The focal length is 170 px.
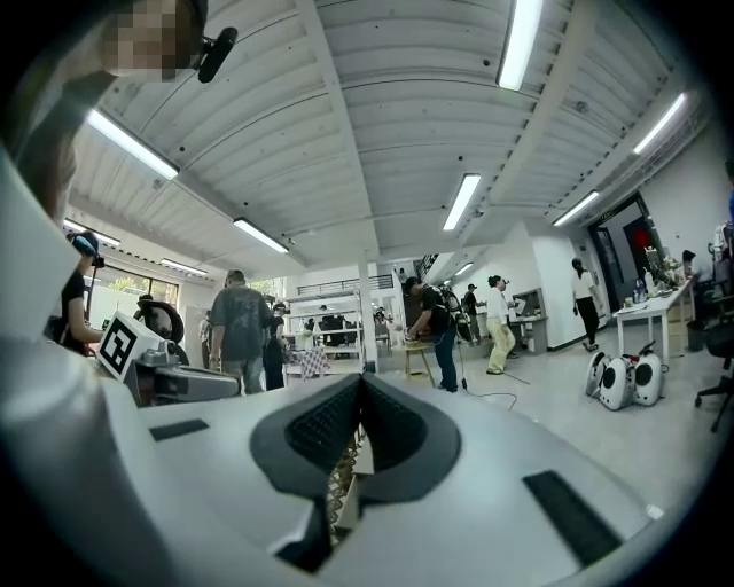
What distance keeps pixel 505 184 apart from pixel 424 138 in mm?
1353

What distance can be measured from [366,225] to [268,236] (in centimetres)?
168.2

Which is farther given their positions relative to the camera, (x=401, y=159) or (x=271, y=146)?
(x=401, y=159)

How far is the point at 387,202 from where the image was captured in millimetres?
2483

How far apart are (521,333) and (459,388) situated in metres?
2.25

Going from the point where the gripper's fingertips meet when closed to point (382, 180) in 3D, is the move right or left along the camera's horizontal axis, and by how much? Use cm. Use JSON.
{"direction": "right", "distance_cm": 23.3}

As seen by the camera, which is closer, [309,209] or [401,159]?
[401,159]

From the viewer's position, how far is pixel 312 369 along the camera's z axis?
2.31 metres

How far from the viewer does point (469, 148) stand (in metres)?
1.50

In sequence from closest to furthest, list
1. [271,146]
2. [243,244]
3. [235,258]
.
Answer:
[271,146] < [243,244] < [235,258]

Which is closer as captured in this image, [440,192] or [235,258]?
[440,192]

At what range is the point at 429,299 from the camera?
2.00m

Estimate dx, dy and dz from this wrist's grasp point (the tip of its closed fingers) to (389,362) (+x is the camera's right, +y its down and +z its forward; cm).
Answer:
(54.2, 156.3, 356.3)

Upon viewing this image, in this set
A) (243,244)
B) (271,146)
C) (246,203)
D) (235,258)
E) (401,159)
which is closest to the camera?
(271,146)

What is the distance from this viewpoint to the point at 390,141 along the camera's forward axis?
58.91 inches

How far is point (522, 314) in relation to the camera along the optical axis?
3.02m

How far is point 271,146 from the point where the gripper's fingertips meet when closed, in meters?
2.21

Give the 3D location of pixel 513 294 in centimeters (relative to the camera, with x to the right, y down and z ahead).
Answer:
(342.5, 8.5, 329.6)

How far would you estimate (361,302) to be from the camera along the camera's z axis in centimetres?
383.0

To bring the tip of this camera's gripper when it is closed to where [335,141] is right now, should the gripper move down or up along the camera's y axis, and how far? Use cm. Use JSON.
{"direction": "up", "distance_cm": 158.9}

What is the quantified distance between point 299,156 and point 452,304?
8.141 feet

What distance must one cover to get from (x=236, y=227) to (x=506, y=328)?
4793 millimetres

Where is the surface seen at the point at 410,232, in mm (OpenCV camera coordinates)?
(923, -1206, 3415)

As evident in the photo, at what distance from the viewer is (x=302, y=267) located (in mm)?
4402

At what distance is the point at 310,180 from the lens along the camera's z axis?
1910 millimetres

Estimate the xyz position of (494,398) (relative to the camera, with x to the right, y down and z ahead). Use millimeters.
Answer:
(1507, 1259, 1541)

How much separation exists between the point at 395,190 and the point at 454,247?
2306mm
